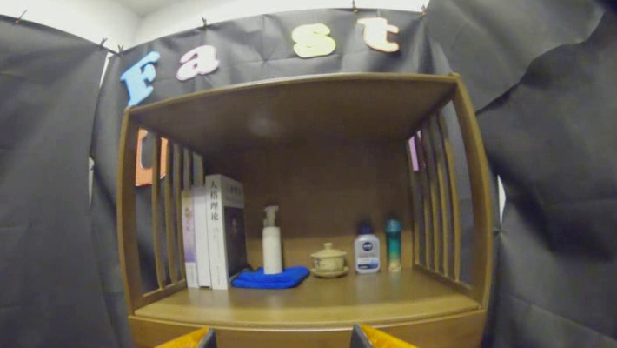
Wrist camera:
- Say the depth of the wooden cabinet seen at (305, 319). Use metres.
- It's 0.328 m away.
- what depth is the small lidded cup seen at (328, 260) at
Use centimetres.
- I'd estimate 58.4 cm.
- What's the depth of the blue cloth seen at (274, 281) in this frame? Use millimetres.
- Its depth is about 521 mm.
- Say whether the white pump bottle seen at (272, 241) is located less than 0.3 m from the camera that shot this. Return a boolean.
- False
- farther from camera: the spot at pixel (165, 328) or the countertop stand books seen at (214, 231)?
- The more distant is the countertop stand books seen at (214, 231).
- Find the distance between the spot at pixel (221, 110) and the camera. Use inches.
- Roughly 18.6 in from the viewpoint.
